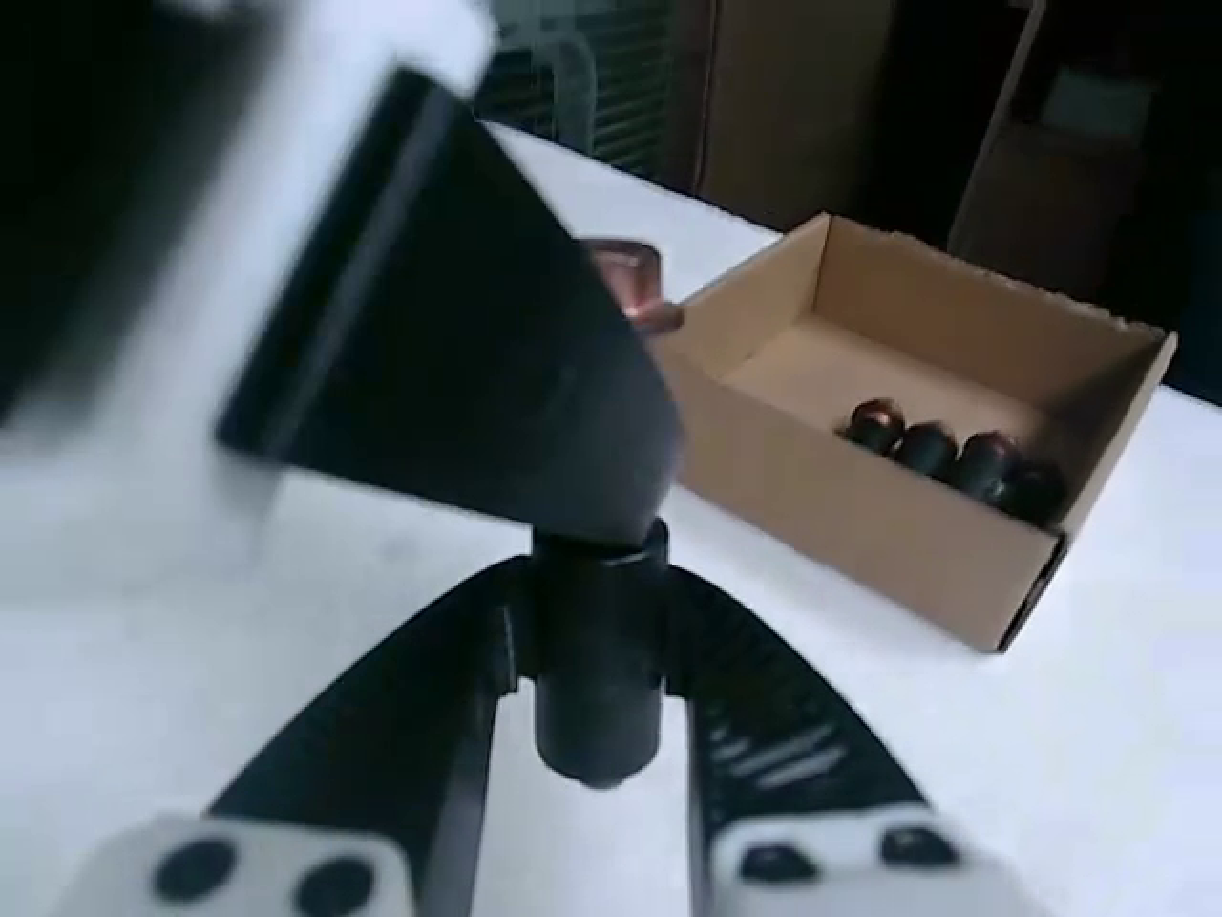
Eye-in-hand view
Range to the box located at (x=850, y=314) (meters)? 0.423 meters.
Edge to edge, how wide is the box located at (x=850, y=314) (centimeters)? 15.6 centimeters.
